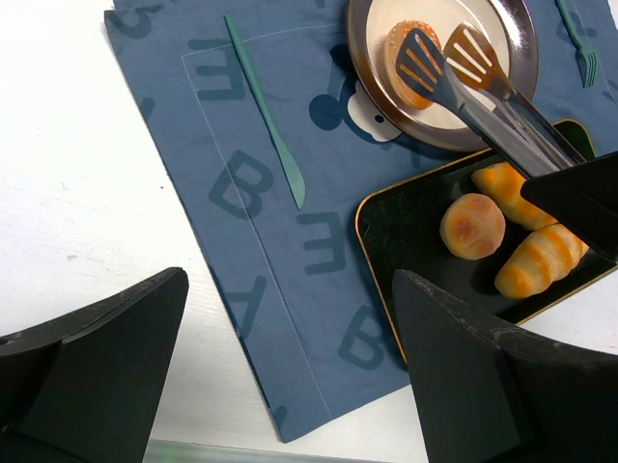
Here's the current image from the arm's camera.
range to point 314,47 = 365 mm
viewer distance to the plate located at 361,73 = 352 mm
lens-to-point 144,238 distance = 319 mm
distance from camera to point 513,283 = 382 mm
